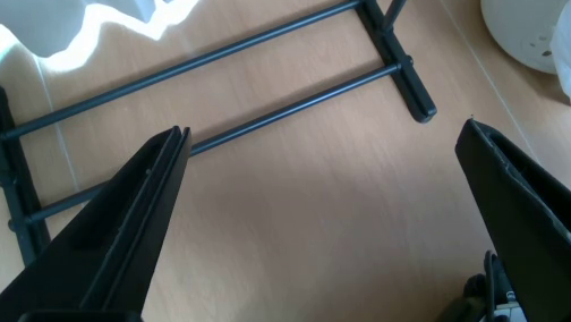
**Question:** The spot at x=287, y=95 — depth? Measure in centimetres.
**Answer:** 73.1

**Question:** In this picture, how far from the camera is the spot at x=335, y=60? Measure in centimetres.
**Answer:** 74.9

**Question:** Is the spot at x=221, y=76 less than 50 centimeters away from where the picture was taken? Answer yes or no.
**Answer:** no

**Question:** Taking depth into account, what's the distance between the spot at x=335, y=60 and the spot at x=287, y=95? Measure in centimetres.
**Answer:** 12.7

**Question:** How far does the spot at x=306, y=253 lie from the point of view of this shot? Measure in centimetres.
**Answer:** 66.5

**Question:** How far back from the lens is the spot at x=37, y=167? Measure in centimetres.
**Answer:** 69.2

